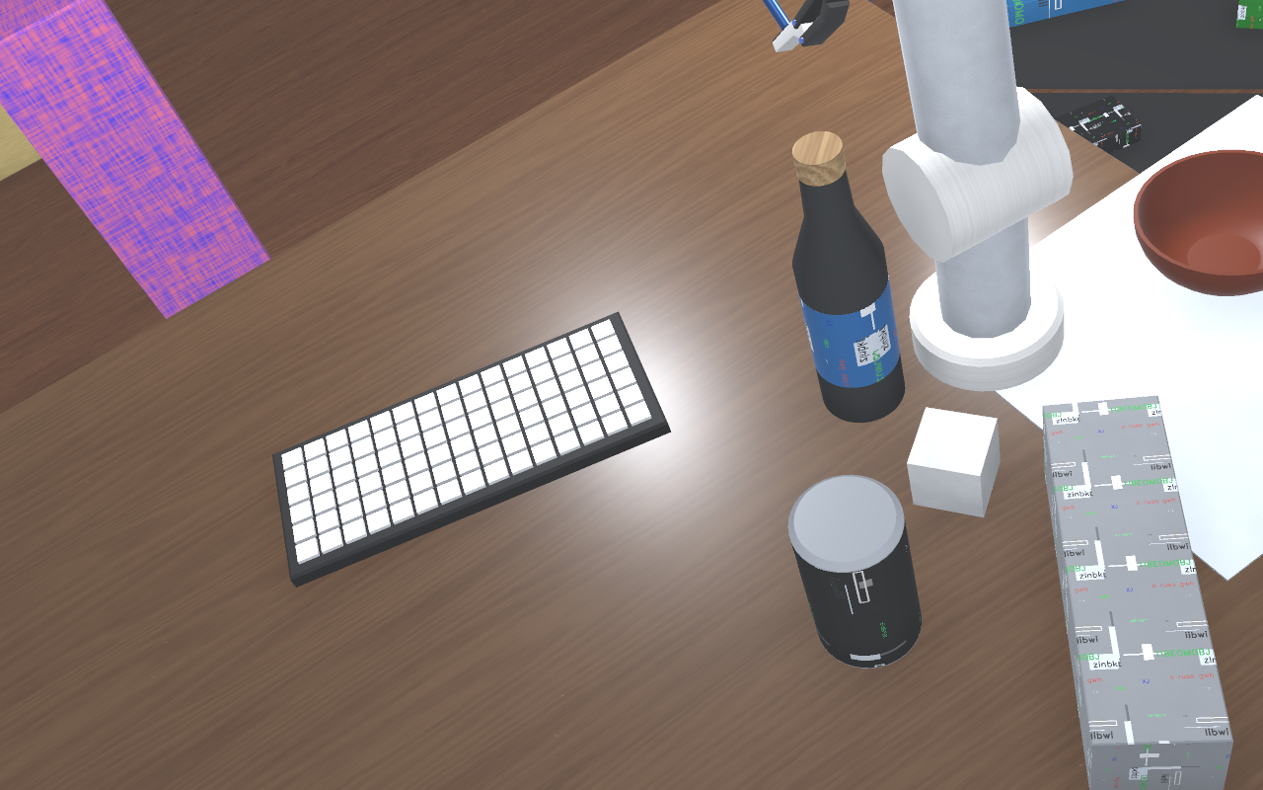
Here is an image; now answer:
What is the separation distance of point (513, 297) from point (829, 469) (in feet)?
1.10

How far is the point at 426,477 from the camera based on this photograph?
983 millimetres

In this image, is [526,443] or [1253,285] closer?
[1253,285]

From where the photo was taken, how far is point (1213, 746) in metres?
0.66

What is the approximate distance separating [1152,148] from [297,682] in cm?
171.2

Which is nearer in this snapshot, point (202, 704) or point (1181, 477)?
point (1181, 477)

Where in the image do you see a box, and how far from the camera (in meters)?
(1133, 601), 0.717 meters

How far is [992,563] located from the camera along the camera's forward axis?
836 mm

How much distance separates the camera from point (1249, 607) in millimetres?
775

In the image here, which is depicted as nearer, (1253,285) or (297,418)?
(1253,285)

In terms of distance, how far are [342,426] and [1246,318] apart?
677mm

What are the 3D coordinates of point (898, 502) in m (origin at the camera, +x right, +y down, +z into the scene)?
(0.152, 0.061, 0.742)

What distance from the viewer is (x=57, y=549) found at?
1.06m

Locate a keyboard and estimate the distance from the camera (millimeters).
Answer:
(464, 447), 992 millimeters

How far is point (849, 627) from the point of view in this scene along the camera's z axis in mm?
772

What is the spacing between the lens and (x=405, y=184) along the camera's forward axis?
1.25 m

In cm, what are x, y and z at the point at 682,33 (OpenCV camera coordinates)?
(5.0, -35.8, 129.2)

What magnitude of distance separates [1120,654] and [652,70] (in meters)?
0.76

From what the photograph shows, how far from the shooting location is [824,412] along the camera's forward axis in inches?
37.32
